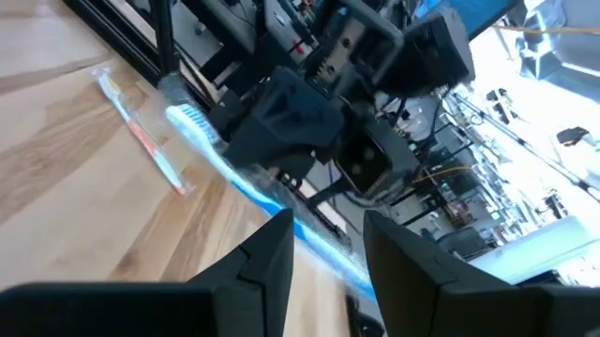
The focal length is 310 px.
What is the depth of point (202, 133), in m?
0.170
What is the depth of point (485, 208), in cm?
477.5
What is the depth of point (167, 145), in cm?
43.7
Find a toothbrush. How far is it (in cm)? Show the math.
Location: (111, 90)
Endpoints: (100, 75), (184, 193)
Size in the image = sqrt((184 - 100)**2 + (193 - 75)**2) = 145 px
Real size ~ 19.5 cm
Distance = focal length * real size / size in the image = 310 * 19.5 / 145 = 41.7 cm
